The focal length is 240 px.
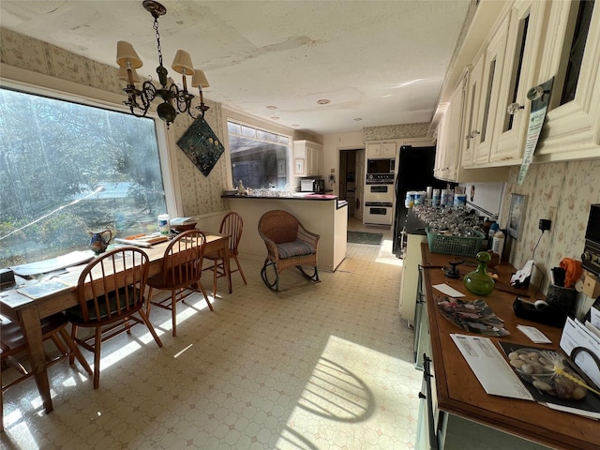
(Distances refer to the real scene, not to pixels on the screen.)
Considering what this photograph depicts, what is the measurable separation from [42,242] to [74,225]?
0.86ft

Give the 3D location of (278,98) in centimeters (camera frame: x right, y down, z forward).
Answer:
(-30, -182, 346)

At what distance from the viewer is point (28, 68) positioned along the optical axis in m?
1.87

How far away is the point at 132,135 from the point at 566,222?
11.8 ft

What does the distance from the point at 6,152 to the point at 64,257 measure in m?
0.88

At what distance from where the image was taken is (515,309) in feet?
3.22

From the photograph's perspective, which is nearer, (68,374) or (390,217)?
(68,374)

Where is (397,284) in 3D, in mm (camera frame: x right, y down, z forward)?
(1239, 760, 3062)

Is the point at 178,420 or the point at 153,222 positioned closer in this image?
the point at 178,420

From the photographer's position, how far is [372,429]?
4.48 ft

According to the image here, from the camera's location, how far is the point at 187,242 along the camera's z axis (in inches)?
95.0

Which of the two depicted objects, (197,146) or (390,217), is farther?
(390,217)

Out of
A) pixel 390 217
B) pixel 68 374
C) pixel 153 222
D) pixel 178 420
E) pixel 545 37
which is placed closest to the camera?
pixel 545 37

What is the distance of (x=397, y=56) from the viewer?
2.25 metres

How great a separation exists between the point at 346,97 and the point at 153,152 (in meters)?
2.66

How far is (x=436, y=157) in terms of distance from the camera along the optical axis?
137 inches

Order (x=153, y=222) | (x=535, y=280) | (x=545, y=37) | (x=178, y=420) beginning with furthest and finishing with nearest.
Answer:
1. (x=153, y=222)
2. (x=178, y=420)
3. (x=535, y=280)
4. (x=545, y=37)

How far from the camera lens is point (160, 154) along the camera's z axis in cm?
297

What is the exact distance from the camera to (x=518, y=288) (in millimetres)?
1179

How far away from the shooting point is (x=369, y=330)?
2.20 meters

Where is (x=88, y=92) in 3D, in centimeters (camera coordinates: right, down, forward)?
(-195, -122, 221)

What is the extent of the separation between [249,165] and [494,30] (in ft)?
13.3

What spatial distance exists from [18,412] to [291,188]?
17.4 feet
